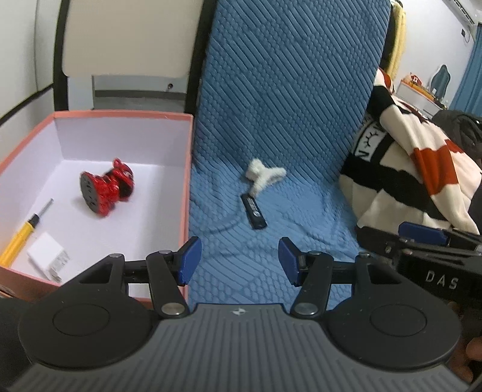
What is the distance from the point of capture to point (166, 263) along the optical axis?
0.091 metres

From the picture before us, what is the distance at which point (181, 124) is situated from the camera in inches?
15.63

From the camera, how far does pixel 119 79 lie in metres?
1.554

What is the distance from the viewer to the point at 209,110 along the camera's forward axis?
0.396m

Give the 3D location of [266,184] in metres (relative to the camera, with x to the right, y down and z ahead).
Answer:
(0.052, -0.012, 0.470)

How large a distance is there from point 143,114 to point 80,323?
39.5 centimetres

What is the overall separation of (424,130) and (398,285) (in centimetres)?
47.4

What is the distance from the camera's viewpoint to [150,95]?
170.3 centimetres

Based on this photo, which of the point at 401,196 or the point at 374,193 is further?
the point at 374,193

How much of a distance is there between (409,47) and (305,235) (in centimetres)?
240.4

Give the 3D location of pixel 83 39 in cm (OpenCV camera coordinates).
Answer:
(-31.5, -30.1, 29.1)

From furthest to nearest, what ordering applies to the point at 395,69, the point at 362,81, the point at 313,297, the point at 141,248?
the point at 395,69
the point at 362,81
the point at 141,248
the point at 313,297

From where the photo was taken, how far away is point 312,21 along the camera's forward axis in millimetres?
319

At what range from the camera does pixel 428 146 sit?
0.319 meters

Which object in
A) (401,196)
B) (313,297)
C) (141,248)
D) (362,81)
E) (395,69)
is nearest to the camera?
(313,297)

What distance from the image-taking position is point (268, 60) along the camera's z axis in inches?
14.22

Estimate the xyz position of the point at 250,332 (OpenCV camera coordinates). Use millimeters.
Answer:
(2, 37, 51)

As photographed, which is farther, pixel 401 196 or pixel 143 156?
pixel 143 156

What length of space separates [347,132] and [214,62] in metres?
0.322

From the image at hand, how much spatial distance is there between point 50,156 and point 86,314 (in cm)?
46.5

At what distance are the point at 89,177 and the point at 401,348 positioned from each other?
369mm

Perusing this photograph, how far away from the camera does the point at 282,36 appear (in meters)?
0.334

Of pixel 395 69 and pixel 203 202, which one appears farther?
pixel 395 69
